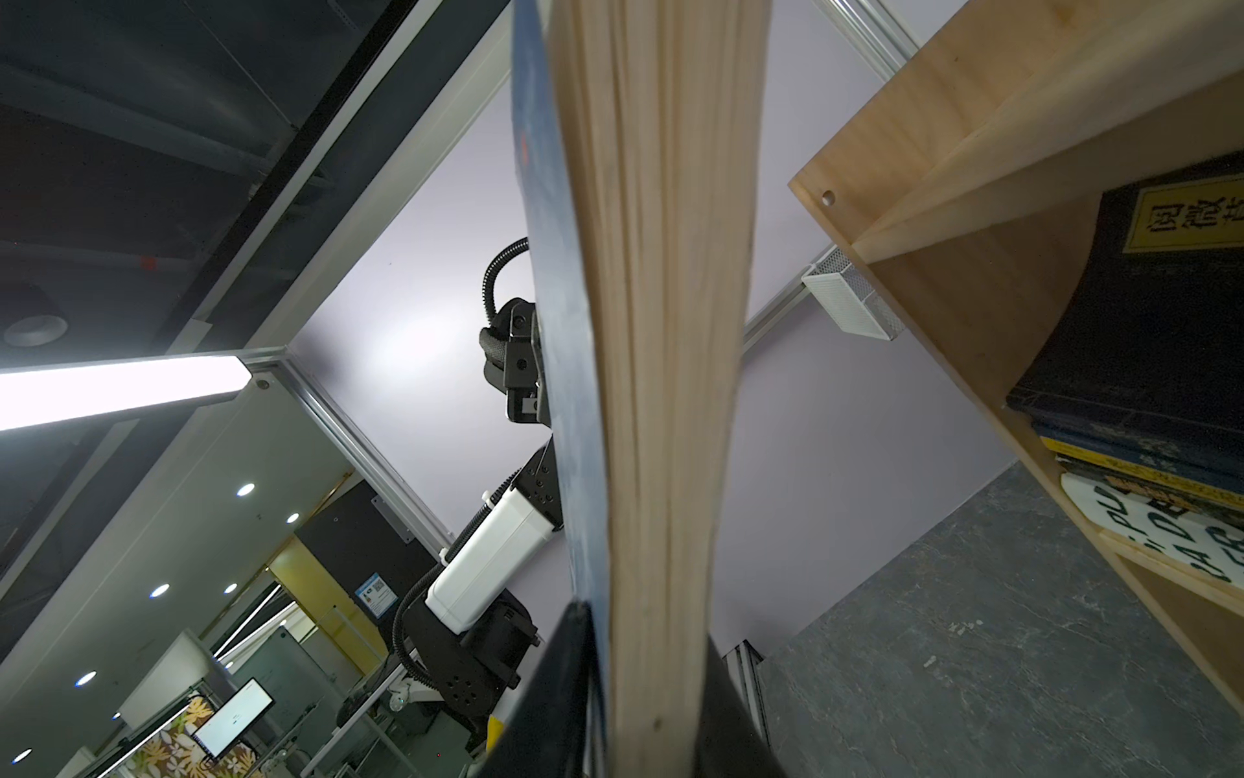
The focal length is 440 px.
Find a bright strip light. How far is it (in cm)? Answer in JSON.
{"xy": [222, 371], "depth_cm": 65.0}
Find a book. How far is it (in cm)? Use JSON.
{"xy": [1134, 377], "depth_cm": 20.0}
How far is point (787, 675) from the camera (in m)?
0.643
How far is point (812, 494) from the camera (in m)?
0.701
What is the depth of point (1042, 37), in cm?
24.6
